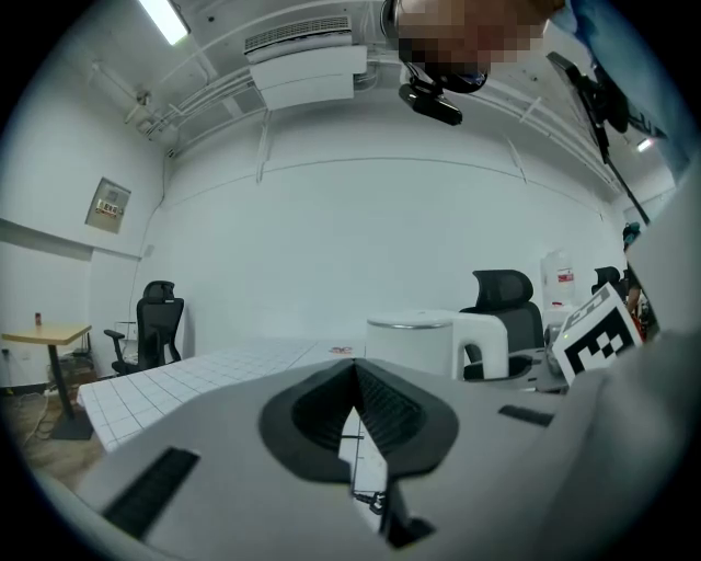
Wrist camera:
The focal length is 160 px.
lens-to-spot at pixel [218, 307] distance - 104.5 cm.
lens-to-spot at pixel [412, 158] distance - 108.2 cm.
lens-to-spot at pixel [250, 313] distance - 103.0 cm.
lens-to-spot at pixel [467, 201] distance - 103.1 cm.
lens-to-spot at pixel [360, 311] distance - 99.9 cm.
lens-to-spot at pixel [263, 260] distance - 106.1 cm.
